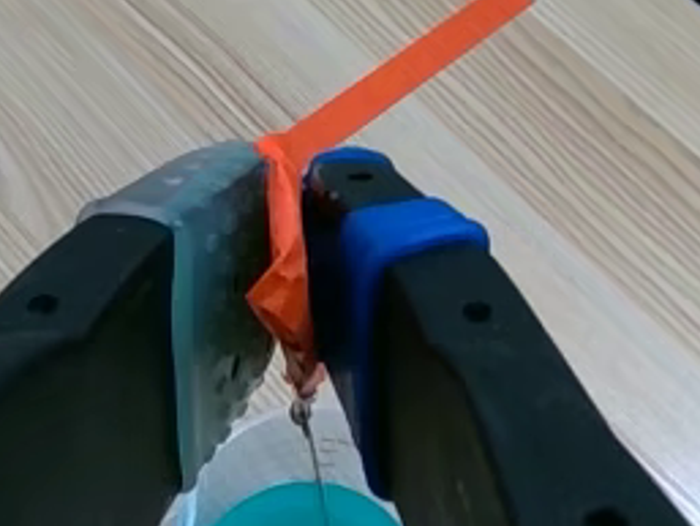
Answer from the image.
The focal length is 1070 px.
### Work out how far the surface at (213,80) is from the camera's viewpoint. In mm, please. Reply in plain English.
Approximately 488 mm.

### Give me the depth of the surface at (619,219). In mm, please. Reply in plain English.
The camera is 468 mm from the surface at (619,219).

### Depth estimate for the surface at (268,64), please. In mm, please. Reply in plain English.
Roughly 493 mm.

### What is the distance between the camera and the surface at (439,352)? In mm, please. Reply in plain English.
About 85 mm.

